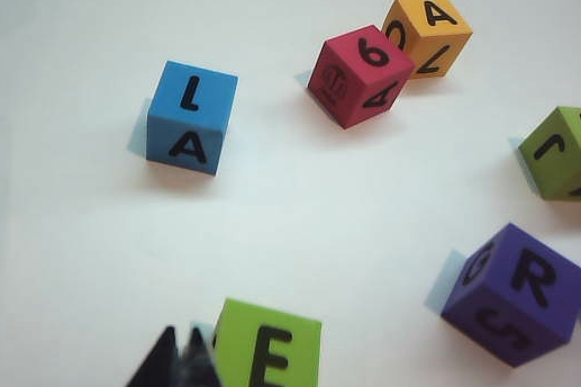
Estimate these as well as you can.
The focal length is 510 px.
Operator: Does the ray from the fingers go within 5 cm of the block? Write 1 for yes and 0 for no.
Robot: 0
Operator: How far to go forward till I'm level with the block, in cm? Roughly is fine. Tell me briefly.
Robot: 22 cm along the approach axis.
